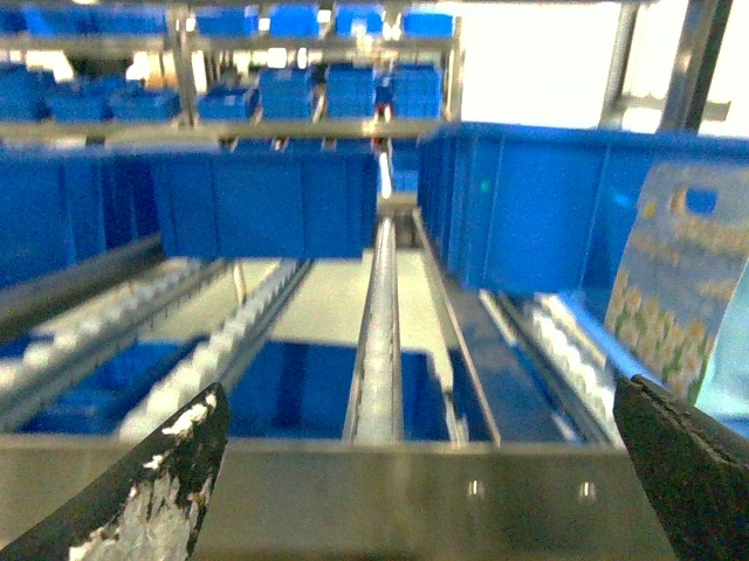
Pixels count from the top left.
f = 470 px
Would a 30 cm advance of the TCP along its approach vector fall short of the flower gift bag near (677, 312)?
no
Compute the lateral displacement of the flower gift bag near (677, 312) from the center of the fingertips. [centimeters]
right 19
